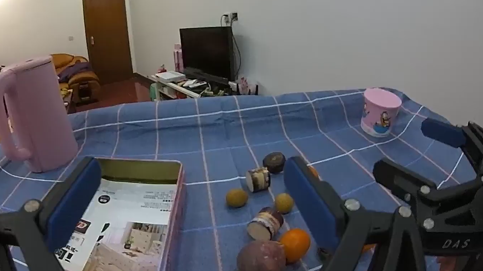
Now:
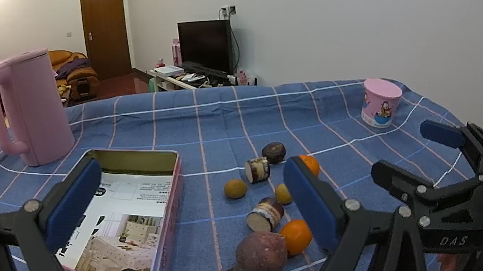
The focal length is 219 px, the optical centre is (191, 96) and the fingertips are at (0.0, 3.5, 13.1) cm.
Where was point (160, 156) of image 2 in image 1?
[163, 166]
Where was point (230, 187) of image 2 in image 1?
[231, 196]
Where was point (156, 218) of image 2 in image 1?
[159, 225]
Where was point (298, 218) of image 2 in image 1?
[296, 226]
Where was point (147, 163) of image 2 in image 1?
[151, 171]
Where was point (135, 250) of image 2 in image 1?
[140, 257]
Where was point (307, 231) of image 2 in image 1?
[305, 239]
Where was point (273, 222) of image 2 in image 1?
[272, 230]
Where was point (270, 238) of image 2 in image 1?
[269, 246]
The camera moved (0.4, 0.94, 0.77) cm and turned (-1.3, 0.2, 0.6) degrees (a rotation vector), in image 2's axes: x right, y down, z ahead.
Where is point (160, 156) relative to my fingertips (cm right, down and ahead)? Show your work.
Match in image 1: (163, 166)
Lens distortion: small
With the camera's turn undone = (163, 166) rotated by (1.3, -0.2, -0.6) degrees = (163, 161)
Parallax in y = 161 - 156 = 5 px, too small to triangulate
Estimated depth: about 30.2 cm
Right of the camera: about -4.5 cm
Down from the camera: about 8.7 cm
From the fingertips = (right, down, depth) - fingertips = (-4.5, 8.7, 30.2) - (0.0, 3.5, 13.1) = (-4.5, 5.2, 17.1) cm
Would closing now pinch that exact spot? no
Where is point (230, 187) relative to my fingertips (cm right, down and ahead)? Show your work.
Match in image 1: (231, 196)
Lens distortion: small
With the camera's turn undone = (231, 196) rotated by (1.3, -0.2, -0.6) degrees = (231, 190)
Parallax in y = 190 - 187 = 3 px, too small to triangulate
Estimated depth: about 25.8 cm
Right of the camera: about 4.9 cm
Down from the camera: about 11.5 cm
From the fingertips = (right, down, depth) - fingertips = (4.9, 11.5, 25.8) - (0.0, 3.5, 13.1) = (4.9, 8.0, 12.7) cm
Would closing now pinch that exact spot? no
